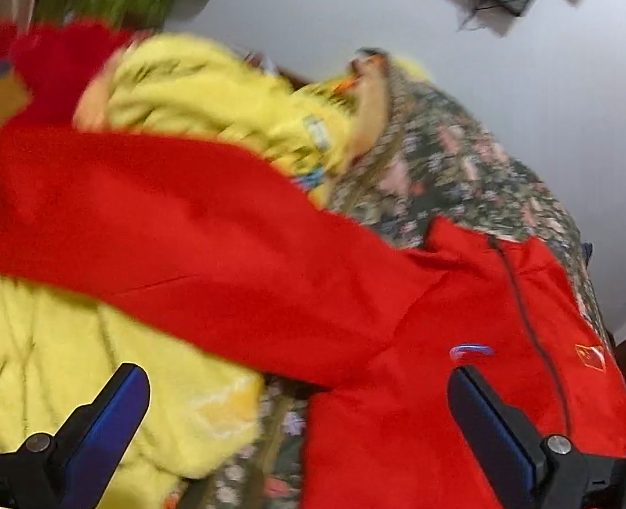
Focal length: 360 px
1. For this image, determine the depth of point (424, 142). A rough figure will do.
50 centimetres.
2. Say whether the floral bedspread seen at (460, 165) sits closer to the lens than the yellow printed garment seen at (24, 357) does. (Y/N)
N.
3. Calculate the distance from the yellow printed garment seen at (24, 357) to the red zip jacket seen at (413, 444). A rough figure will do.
30 centimetres.
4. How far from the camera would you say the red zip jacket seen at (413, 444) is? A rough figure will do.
27 centimetres.
